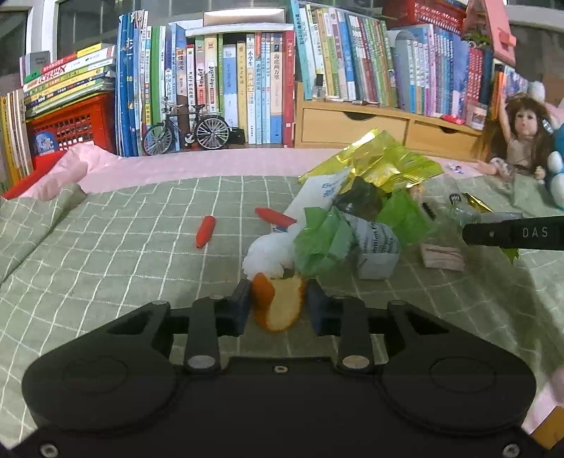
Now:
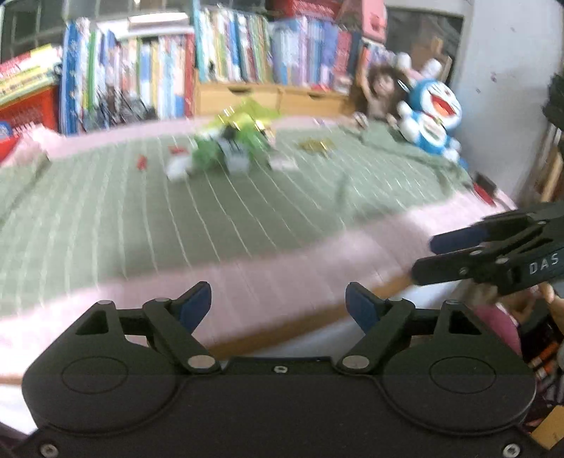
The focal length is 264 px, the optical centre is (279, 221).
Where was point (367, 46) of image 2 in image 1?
[501, 69]
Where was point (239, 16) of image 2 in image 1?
[350, 17]
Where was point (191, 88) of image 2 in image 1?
[292, 107]
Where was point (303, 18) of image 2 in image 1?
[430, 26]
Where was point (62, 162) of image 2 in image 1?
[100, 198]
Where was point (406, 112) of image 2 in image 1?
[559, 166]
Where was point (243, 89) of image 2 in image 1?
[362, 114]
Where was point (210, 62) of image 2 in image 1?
[317, 74]
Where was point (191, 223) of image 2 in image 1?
hidden
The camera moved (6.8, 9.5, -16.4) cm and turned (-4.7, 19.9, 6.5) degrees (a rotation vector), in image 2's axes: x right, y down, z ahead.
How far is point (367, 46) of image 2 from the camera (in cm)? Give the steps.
In image 1: (501, 69)
Lens distortion: too large to triangulate
Depth by eye ~ 69.0 cm
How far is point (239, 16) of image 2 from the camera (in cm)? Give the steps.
In image 1: (350, 17)
Lens distortion: too large to triangulate
Depth by eye ~ 57.3 cm
